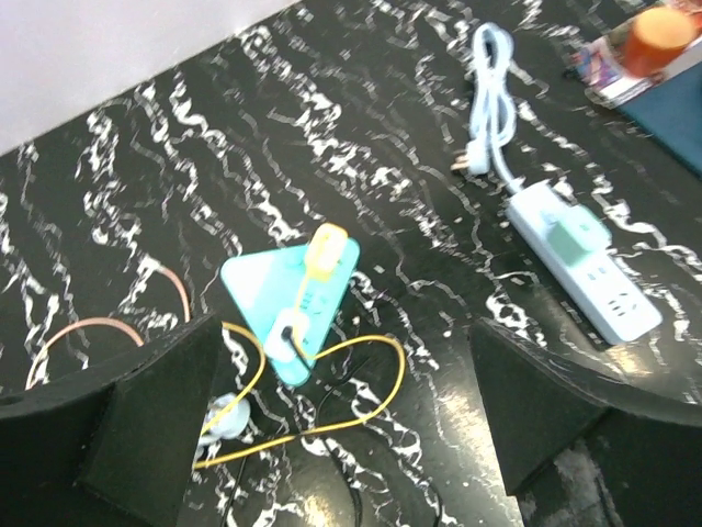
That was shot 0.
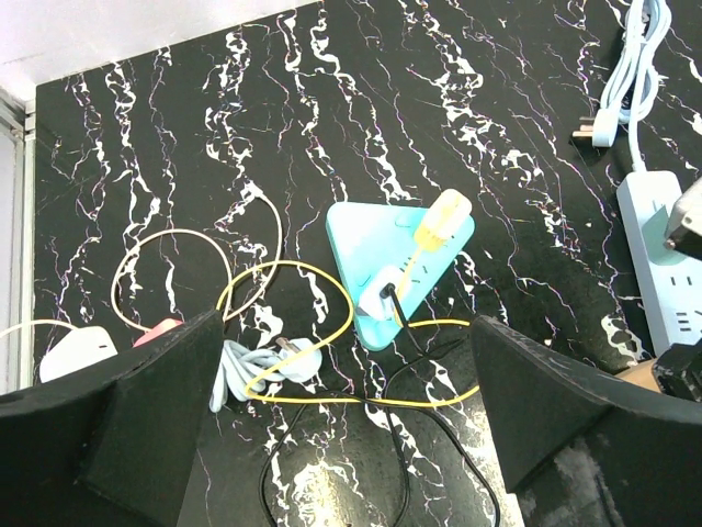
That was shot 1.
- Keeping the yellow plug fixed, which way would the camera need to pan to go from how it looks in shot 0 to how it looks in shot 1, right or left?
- left
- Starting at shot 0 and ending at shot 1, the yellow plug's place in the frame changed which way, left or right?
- right
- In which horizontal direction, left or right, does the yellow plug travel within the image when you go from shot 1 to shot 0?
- left
